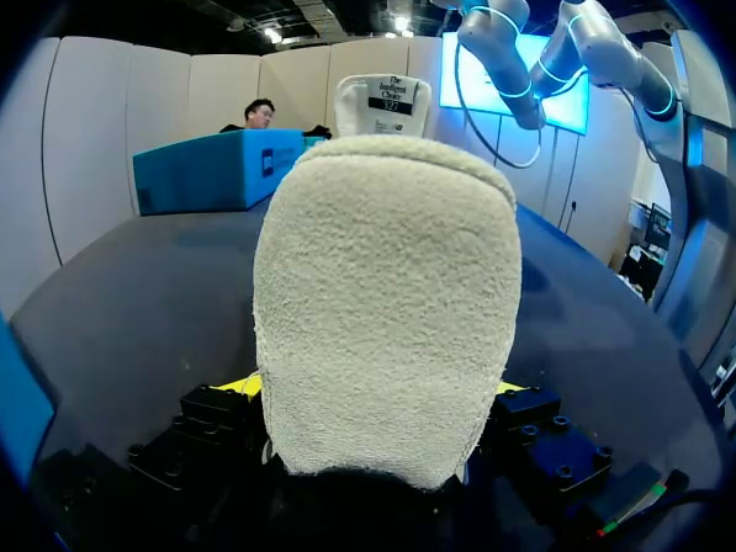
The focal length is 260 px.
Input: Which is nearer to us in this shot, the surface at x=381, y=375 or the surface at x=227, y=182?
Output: the surface at x=381, y=375
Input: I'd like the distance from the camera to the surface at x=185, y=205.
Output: 0.396 metres
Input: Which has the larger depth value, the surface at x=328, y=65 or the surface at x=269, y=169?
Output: the surface at x=328, y=65
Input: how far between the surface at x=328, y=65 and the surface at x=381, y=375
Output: 2.743 metres
